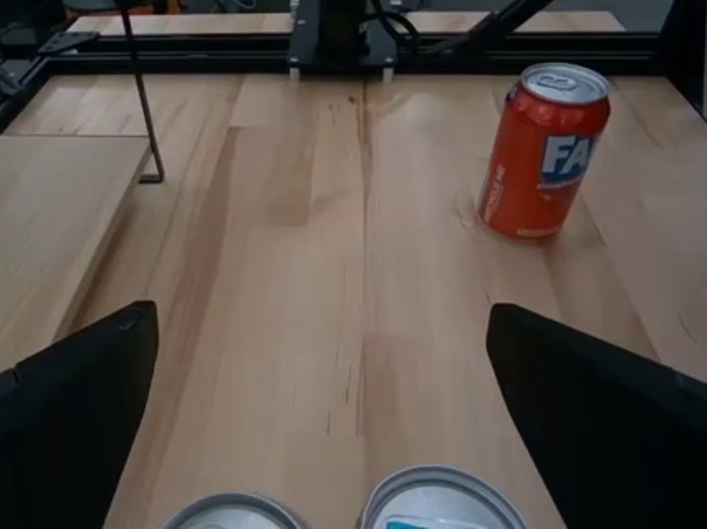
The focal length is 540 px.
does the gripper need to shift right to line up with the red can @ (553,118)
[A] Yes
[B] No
[A]
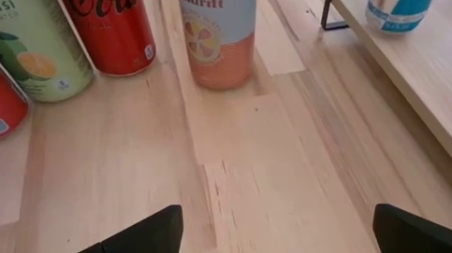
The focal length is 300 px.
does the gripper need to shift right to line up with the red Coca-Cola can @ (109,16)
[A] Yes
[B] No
[B]
